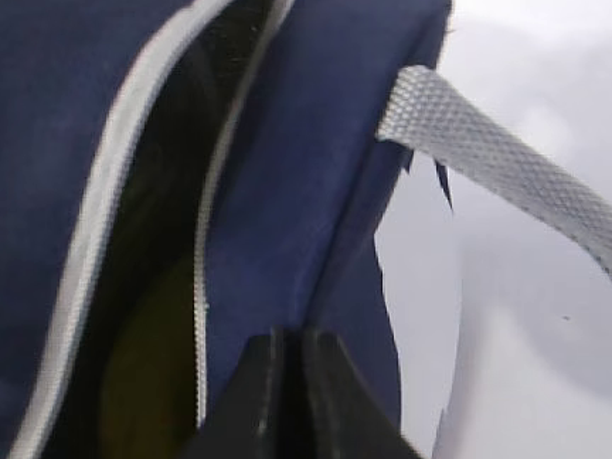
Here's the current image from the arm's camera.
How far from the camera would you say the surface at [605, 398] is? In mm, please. roughly 321 mm
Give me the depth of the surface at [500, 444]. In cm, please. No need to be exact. roughly 32 cm
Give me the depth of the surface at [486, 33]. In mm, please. roughly 456 mm
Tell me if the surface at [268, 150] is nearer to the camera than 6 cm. no
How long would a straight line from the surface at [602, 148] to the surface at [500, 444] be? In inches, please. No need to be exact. roughly 7 in
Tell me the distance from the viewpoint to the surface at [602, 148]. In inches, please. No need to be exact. roughly 15 in
